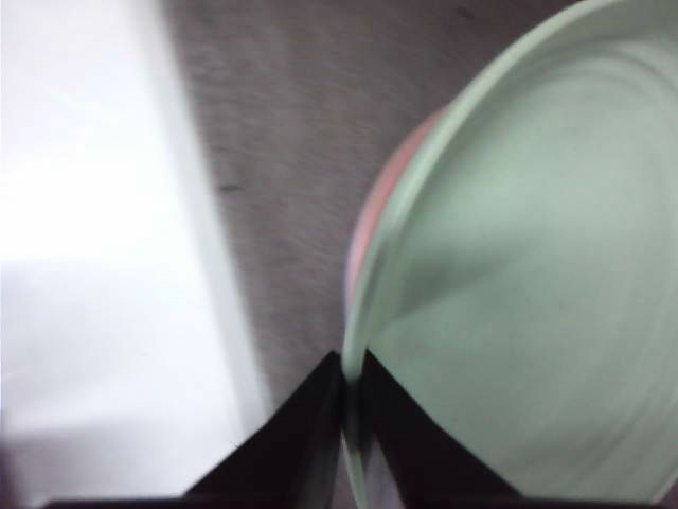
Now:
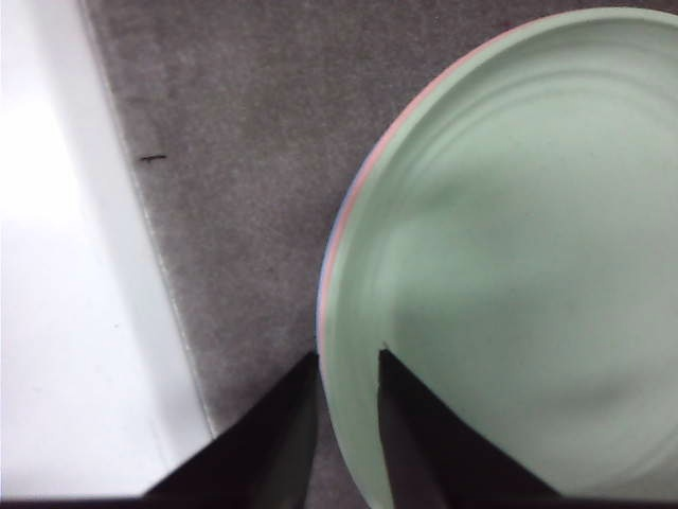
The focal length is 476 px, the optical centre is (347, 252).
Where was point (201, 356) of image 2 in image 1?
[260, 335]
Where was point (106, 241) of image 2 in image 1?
[195, 247]
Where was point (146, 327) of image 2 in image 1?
[221, 311]
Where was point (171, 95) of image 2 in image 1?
[244, 146]
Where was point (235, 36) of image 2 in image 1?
[288, 107]
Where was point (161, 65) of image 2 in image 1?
[237, 126]
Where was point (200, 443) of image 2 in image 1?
[258, 405]
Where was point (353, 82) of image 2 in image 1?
[368, 135]
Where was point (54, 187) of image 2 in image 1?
[162, 209]
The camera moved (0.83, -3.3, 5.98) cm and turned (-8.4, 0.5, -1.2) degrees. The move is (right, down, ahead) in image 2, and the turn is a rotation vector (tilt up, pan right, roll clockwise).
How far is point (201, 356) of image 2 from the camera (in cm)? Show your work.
Same point in image 1: (260, 335)
Lens distortion: small
Without the rotation = (260, 335) rotated by (8.4, -0.5, 1.2) degrees = (256, 263)
Shift in y = 263 - 356 = -93 px
Pixels from centre = 263 - 252 = 11 px
Depth = (focal length * move down - pixels from centre * move ahead) / shift = (476 * (-3.3) - 11 * 5.98) / (-93) = (-1570.8 - 65.78) / (-93) = -1636.58 / (-93) = 17.6 cm
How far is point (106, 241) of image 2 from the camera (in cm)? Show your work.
Same point in image 1: (195, 247)
Lens distortion: small
Without the rotation = (195, 247) rotated by (8.4, -0.5, 1.2) degrees = (189, 173)
Shift in x = 189 - 106 = 83 px
Pixels from centre = 189 - 347 = -158 px
Depth = (focal length * move right - pixels from centre * move ahead) / shift = (476 * 0.83 - (-158) * 5.98) / 83 = (395.08 - (-944.84)) / 83 = 1339.92 / 83 = 16.1 cm
